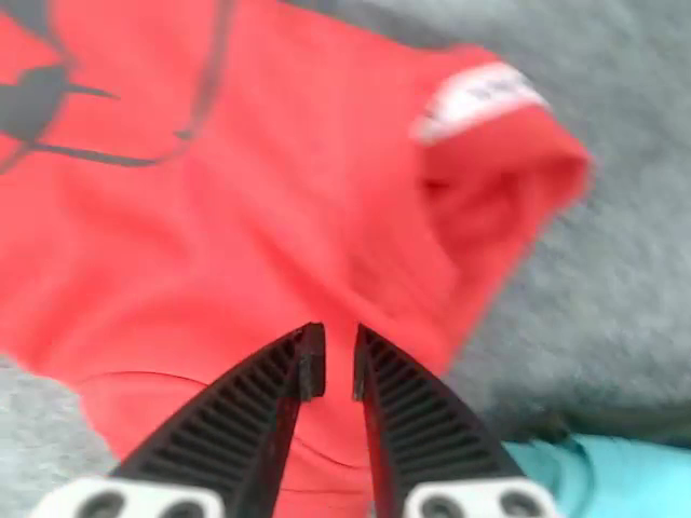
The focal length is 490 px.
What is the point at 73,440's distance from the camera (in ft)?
0.647

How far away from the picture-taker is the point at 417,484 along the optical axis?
8.0 cm

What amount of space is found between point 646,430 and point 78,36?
0.249 meters

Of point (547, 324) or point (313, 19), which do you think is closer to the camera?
point (313, 19)

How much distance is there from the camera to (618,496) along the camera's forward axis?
152 millimetres

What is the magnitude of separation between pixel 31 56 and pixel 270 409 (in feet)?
0.436

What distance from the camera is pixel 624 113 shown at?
15.7cm

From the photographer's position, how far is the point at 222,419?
9.1 cm

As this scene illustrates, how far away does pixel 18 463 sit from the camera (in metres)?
0.200

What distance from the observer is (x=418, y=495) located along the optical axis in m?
0.074

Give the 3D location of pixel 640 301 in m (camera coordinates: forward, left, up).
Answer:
(0.179, -0.104, -0.015)

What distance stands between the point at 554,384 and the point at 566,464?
0.039m

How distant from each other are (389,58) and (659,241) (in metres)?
0.113

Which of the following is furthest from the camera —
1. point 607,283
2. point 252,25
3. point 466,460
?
point 607,283

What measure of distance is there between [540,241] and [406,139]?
6.5 centimetres

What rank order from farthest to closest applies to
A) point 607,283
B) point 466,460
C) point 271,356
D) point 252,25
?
point 607,283, point 252,25, point 271,356, point 466,460

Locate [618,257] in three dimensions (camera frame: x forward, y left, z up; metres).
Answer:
(0.173, -0.093, 0.001)

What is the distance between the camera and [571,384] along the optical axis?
190 mm

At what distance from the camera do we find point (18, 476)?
0.665ft

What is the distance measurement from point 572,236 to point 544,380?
58mm

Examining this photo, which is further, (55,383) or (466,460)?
(55,383)

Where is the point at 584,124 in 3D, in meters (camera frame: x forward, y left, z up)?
(0.158, -0.074, 0.044)

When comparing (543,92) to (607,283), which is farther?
(607,283)
